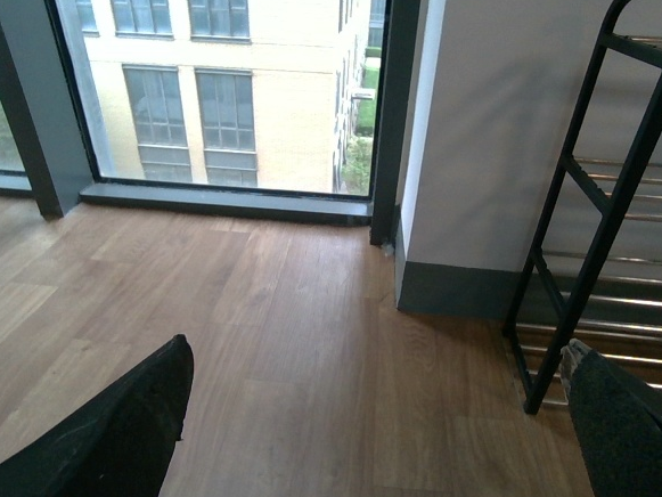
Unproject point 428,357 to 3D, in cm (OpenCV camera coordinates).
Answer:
(16.4, 18.2, 75.7)

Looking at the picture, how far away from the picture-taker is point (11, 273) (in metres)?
0.94

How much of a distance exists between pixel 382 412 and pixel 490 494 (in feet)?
0.57

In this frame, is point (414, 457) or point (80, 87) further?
point (80, 87)

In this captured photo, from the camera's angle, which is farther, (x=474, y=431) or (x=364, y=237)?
(x=364, y=237)

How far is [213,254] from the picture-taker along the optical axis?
3.312ft

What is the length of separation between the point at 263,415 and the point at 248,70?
2.687ft

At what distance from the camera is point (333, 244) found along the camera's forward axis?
1054 millimetres

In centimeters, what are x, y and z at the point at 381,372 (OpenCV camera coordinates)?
(8.0, 19.9, 72.8)

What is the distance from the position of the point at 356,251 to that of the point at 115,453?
967mm

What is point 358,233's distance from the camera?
1102mm

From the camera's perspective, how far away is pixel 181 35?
1.09m

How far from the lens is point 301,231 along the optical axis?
1.10 metres

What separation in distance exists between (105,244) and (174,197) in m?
0.23

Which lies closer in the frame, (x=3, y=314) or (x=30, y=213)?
(x=3, y=314)

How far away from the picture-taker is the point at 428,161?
694 millimetres

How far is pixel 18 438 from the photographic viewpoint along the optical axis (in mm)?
620

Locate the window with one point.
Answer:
(203, 78)
